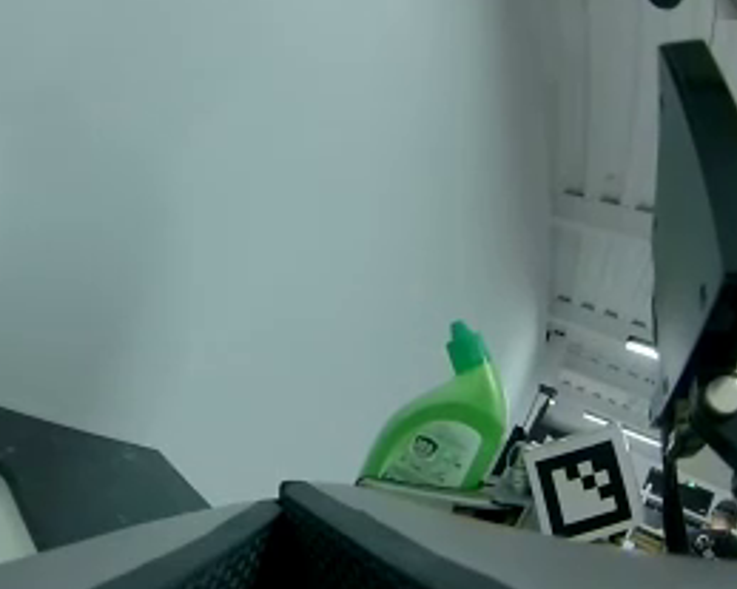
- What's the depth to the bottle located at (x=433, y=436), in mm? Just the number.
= 320
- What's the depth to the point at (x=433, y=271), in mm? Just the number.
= 1334
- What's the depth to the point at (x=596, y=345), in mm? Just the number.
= 4100
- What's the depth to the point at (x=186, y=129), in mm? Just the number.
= 498
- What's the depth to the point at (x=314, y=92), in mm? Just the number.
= 675
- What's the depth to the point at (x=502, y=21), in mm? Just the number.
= 1277
